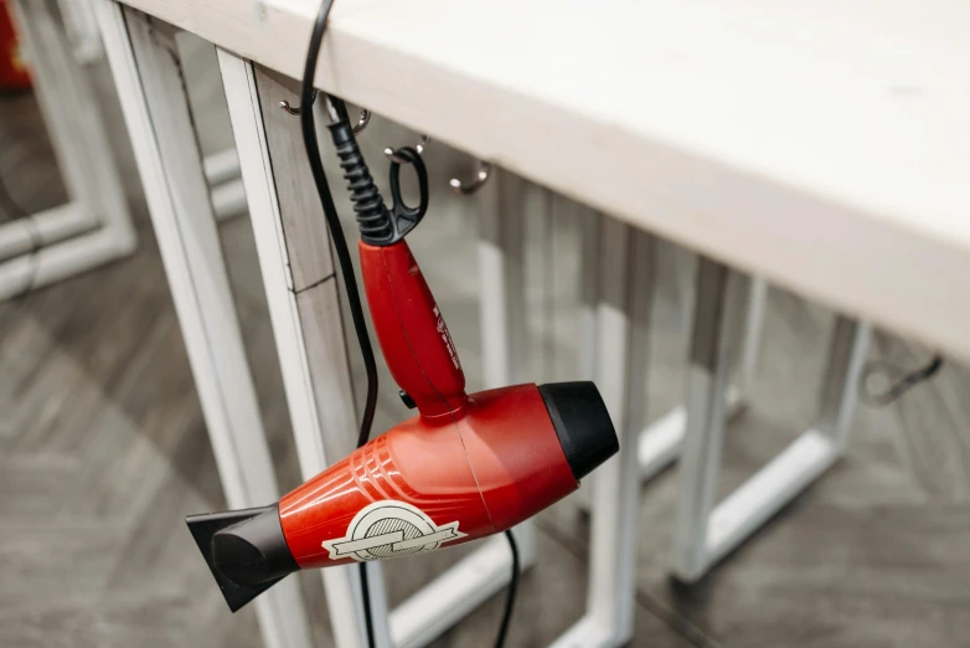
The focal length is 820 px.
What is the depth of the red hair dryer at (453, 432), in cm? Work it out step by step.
Opposite edges: (329, 124), (592, 470)
Real size ≈ 26.7 cm
Apparent size = √((592 - 329)² + (470 - 124)²) = 435 px
Depth = focal length × real size / apparent size = 820 × 26.7 / 435 = 50.3 cm
